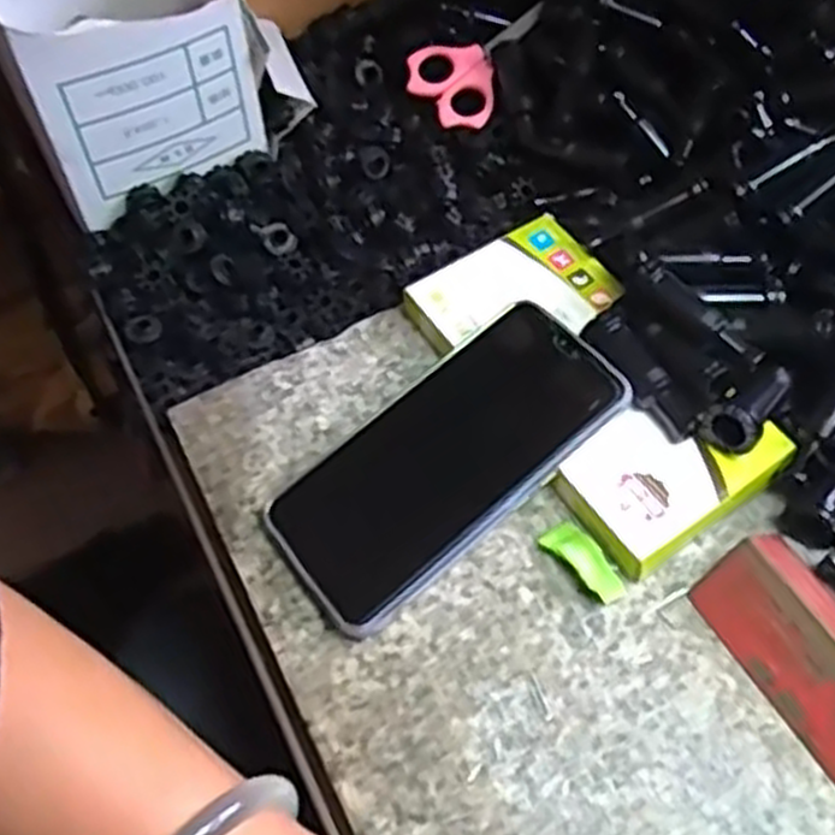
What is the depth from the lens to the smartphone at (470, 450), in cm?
40.9
